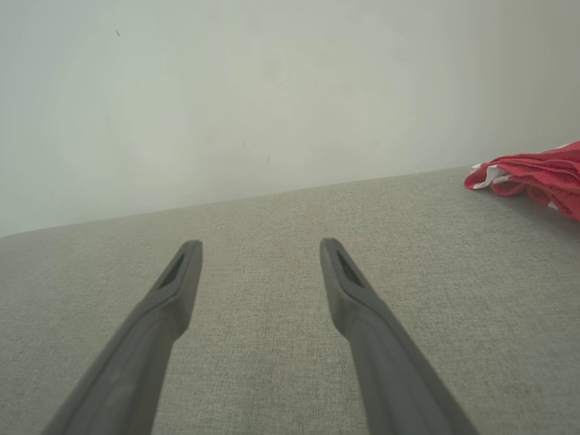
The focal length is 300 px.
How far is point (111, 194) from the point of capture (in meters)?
0.600

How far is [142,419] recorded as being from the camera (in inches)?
2.26

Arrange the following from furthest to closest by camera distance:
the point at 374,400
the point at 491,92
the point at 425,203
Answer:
the point at 491,92, the point at 425,203, the point at 374,400

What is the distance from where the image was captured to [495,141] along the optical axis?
496 millimetres

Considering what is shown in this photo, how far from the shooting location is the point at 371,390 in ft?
0.218

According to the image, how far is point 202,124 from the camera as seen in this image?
0.523 meters

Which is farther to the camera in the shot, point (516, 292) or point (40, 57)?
point (40, 57)

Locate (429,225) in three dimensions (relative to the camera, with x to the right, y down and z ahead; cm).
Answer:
(11.9, 0.7, 25.9)

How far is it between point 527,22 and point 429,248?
409 mm

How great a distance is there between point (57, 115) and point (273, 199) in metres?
0.473

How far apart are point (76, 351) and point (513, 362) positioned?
0.276m

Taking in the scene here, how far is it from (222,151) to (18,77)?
15.54 inches

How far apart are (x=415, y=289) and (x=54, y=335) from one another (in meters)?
0.276

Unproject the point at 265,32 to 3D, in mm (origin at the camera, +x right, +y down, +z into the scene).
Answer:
(-37, -273, 455)

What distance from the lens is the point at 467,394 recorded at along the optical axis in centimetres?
13.9

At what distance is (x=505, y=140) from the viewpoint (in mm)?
494

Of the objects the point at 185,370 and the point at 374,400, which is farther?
the point at 185,370

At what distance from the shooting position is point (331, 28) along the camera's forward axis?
44.7 cm

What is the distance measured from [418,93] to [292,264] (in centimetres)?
37.9

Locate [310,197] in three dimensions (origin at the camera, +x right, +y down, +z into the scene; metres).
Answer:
(0.025, -0.025, 0.366)

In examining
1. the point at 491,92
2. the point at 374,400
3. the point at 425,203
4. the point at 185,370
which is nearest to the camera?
the point at 374,400

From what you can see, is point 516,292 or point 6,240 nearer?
point 516,292

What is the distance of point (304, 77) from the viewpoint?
477mm
